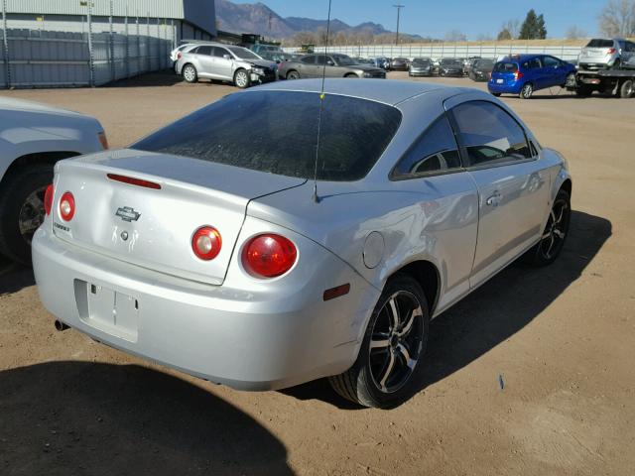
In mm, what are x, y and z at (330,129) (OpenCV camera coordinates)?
(71, -576, 3318)

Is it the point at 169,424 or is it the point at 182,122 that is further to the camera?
the point at 182,122

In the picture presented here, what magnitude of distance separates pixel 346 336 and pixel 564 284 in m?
3.01

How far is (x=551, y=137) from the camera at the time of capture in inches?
541

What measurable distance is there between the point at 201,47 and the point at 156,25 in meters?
14.7

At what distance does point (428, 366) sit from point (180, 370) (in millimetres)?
1597

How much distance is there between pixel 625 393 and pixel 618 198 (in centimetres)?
528

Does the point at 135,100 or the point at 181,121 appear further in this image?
the point at 135,100

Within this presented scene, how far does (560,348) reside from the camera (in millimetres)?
3951

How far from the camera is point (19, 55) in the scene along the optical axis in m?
21.7

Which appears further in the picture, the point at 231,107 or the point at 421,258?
the point at 231,107

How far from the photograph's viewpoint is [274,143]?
322 centimetres

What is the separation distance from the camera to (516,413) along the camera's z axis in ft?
10.5

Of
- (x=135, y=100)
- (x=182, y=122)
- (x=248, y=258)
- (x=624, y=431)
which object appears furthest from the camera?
(x=135, y=100)

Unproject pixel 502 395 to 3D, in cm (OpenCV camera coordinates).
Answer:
(100, 85, 337)

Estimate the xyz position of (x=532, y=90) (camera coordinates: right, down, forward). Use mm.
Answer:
(9026, -6191, 26312)

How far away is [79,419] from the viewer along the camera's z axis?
116 inches

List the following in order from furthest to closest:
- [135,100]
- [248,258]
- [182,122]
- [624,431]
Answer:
[135,100], [182,122], [624,431], [248,258]

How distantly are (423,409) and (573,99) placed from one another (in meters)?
26.8

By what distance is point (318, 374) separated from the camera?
8.89 ft

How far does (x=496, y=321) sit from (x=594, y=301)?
3.24 ft

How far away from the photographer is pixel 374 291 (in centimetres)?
282

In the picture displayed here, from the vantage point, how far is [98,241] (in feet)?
9.37
